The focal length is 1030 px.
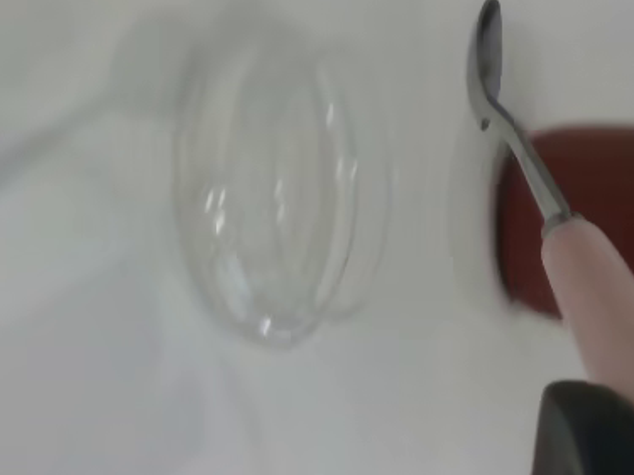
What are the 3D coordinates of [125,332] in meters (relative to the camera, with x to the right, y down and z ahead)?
(-0.045, 0.023, 0.244)

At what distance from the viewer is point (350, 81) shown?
0.351 metres

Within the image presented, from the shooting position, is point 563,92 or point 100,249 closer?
point 100,249

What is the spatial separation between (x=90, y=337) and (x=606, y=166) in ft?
0.983

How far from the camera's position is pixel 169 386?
26.0 cm

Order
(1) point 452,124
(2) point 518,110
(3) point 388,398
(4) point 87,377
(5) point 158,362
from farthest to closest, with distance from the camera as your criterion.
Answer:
1. (2) point 518,110
2. (1) point 452,124
3. (3) point 388,398
4. (5) point 158,362
5. (4) point 87,377

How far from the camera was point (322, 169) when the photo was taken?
33.1cm

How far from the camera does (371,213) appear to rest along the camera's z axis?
0.365 m

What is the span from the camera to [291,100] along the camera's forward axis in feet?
1.024

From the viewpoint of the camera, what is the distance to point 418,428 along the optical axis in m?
0.404

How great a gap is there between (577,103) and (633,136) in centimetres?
14.9

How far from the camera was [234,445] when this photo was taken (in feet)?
0.942

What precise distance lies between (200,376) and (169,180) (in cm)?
5.3

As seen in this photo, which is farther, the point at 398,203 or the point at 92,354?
the point at 398,203

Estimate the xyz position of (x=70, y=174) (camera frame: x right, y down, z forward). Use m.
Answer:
(-0.055, -0.014, 0.226)

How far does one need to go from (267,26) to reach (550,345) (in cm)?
32.4

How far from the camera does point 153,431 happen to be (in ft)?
0.833

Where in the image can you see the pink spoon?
(557, 237)
